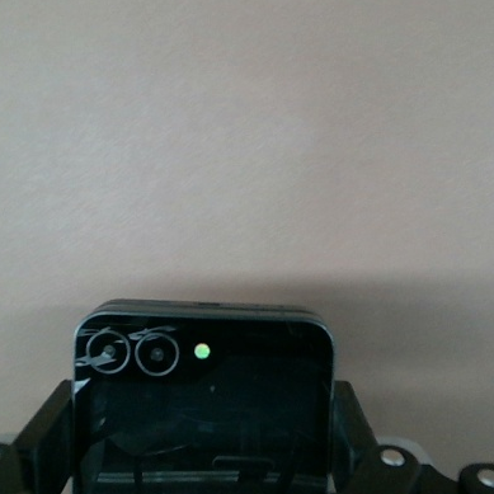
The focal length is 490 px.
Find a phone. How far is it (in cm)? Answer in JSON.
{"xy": [202, 399], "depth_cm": 13.3}
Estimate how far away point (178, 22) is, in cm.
19.7
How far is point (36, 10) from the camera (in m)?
0.196
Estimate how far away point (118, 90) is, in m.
0.196
